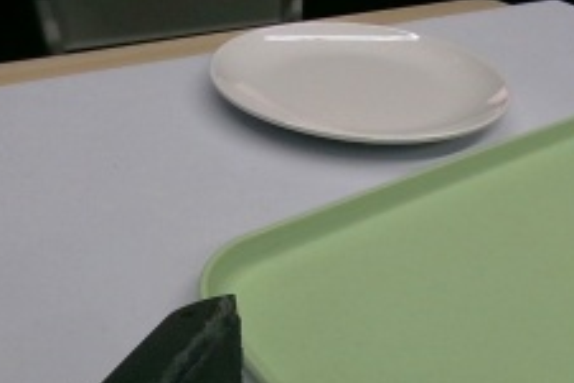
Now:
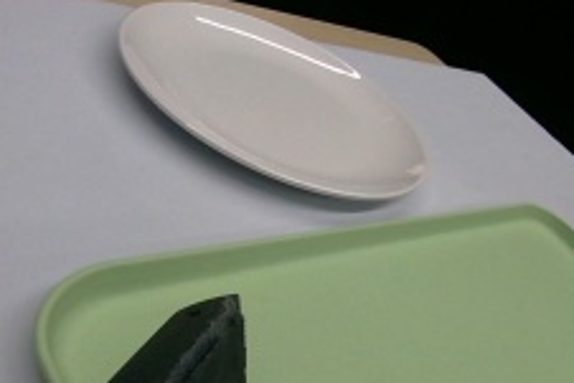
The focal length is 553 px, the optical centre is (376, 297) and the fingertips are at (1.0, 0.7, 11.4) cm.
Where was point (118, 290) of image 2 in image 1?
[255, 260]
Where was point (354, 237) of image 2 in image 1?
[449, 171]
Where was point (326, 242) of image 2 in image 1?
[425, 179]
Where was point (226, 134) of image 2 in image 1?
[317, 119]
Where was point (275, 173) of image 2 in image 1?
[366, 138]
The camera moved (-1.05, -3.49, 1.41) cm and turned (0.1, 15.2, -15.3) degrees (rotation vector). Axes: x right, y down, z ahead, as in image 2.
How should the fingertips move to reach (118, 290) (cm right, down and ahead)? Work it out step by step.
Match in image 1: (255, 260)
Lens distortion: small
Corrected for the turn = (255, 260) rotated by (-0.1, -15.2, 15.3) degrees = (106, 203)
Disparity in y = 203 - 290 = -87 px
Pixels from centre = 203 - 297 = -94 px
Depth = (focal length * move down - pixels from centre * move ahead) / disparity = (553 * (-3.49) - (-94) * 1.41) / (-87) = (-1929.97 - (-132.54)) / (-87) = -1797.43 / (-87) = 20.7 cm
Right of the camera = (x - centre x) * depth / focal length = (118 - 376) * 20.7 / 553 = -9.7 cm
Down from the camera = (y - centre y) * depth / focal length = (290 - 297) * 20.7 / 553 = -0.3 cm
From the fingertips = (right, down, depth) - fingertips = (-9.7, -0.3, 20.7) - (1.0, 0.7, 11.4) = (-10.7, -1.0, 9.3) cm
Would closing now pinch that exact spot? no
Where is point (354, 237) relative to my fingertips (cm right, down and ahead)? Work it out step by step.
Match in image 1: (449, 171)
Lens distortion: small
Corrected for the turn = (449, 171) rotated by (-0.1, -15.2, 15.3) degrees = (334, 177)
Disparity in y = 177 - 237 = -60 px
Pixels from centre = 177 - 297 = -120 px
Depth = (focal length * move down - pixels from centre * move ahead) / disparity = (553 * (-3.49) - (-120) * 1.41) / (-60) = (-1929.97 - (-169.2)) / (-60) = -1760.77 / (-60) = 29.3 cm
Right of the camera = (x - centre x) * depth / focal length = (354 - 376) * 29.3 / 553 = -1.2 cm
Down from the camera = (y - centre y) * depth / focal length = (237 - 297) * 29.3 / 553 = -3.2 cm
From the fingertips = (right, down, depth) - fingertips = (-1.2, -3.2, 29.3) - (1.0, 0.7, 11.4) = (-2.2, -3.9, 17.9) cm
Would closing now pinch that exact spot? no
